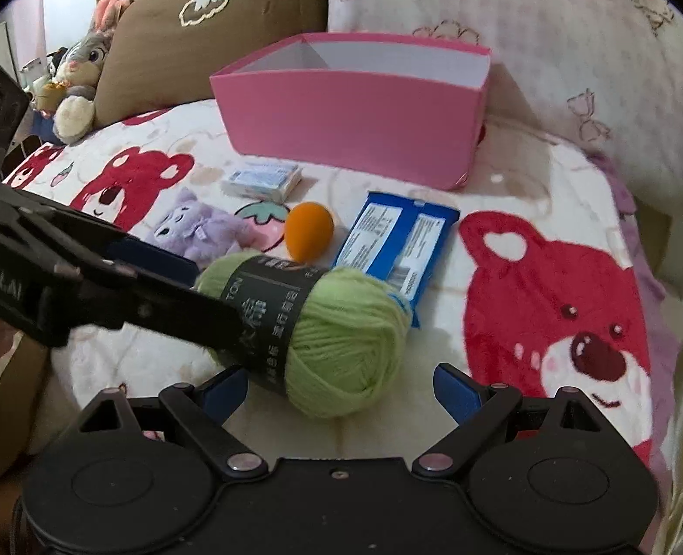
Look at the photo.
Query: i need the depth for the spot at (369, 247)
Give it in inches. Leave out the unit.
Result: 9.3
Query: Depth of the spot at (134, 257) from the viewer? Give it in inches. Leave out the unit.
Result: 6.3
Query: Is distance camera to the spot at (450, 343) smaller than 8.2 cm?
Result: no
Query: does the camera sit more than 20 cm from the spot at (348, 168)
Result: yes
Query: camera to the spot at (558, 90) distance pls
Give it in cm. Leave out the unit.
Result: 29.7
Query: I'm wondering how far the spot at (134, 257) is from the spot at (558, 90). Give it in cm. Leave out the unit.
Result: 48.4
